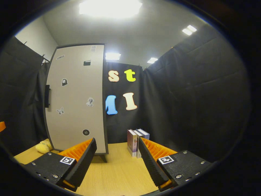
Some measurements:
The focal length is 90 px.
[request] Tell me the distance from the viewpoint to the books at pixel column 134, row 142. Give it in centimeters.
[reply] The depth is 52.7 centimeters.
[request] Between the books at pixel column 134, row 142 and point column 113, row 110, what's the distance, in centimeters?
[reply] About 74.3 centimeters apart.
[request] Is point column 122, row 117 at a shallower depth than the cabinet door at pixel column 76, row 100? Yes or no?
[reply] no
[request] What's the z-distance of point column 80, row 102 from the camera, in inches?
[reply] The camera is 16.1 inches from point column 80, row 102.
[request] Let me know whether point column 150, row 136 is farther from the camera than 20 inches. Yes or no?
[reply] yes
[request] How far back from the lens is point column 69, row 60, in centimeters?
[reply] Roughly 39.6 centimeters from the viewpoint.
